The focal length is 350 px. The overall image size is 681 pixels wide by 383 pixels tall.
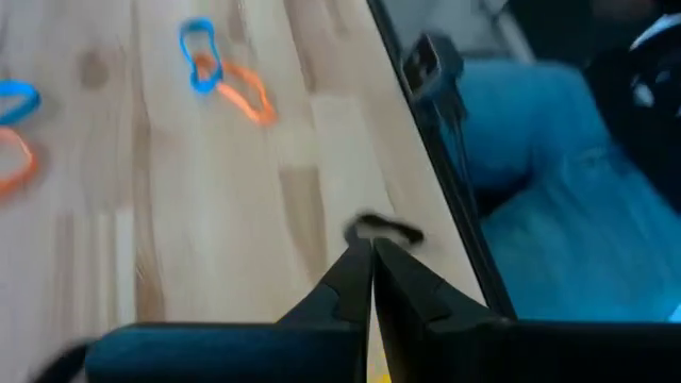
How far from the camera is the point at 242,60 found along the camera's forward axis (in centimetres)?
28.8

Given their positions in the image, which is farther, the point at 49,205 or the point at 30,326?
the point at 49,205

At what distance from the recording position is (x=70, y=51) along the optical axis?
0.809 feet

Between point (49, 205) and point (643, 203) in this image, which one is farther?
point (643, 203)

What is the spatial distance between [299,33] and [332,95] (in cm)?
7.5

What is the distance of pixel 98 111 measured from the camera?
233 mm

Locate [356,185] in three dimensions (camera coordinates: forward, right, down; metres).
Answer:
(0.266, 0.011, -0.007)

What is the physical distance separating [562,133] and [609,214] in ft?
0.45

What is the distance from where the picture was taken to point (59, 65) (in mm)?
240

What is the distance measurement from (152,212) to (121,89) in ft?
0.33

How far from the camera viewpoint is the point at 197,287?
0.20 meters

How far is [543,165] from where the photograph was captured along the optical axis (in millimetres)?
489

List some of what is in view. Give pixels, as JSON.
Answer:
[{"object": "black band", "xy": [385, 230]}]

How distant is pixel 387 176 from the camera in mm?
277

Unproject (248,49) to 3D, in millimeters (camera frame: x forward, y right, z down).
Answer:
(295, -81, -124)

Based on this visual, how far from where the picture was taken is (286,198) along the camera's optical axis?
0.24 meters

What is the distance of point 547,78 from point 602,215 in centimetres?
25.4
